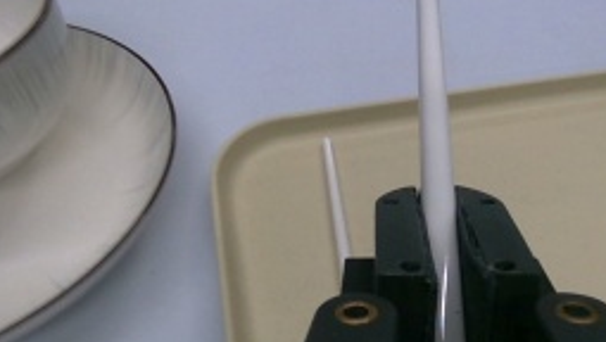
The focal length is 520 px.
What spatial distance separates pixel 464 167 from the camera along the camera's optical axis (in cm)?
23.4

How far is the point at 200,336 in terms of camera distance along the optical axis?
0.629 feet

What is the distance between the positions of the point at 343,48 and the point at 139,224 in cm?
16.3

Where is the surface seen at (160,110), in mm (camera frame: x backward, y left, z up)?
(-234, 60, 26)

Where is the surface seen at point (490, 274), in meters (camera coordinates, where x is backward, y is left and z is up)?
(-0.072, -0.028, -0.015)

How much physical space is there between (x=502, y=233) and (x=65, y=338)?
0.170 m

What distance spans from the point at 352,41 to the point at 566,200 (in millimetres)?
152

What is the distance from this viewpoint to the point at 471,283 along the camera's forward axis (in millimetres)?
79

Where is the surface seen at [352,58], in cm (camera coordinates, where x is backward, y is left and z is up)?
(-29.3, -2.9, 6.4)

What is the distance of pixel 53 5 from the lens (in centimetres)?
21.0

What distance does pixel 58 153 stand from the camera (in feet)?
0.784

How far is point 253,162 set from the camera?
0.241m

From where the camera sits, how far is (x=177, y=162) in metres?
0.248

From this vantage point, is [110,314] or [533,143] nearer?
[110,314]

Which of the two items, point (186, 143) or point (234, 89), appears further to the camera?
point (234, 89)

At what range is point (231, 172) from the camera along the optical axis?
0.235 m

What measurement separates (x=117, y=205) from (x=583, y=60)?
261 mm

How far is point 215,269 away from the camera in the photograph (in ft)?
0.689

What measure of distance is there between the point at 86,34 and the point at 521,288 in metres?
0.246

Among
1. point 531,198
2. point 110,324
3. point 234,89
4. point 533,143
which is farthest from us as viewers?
point 234,89

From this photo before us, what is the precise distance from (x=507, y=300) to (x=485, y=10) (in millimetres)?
293

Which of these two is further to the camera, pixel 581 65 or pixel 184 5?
pixel 184 5

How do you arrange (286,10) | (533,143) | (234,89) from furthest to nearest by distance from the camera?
(286,10) > (234,89) > (533,143)
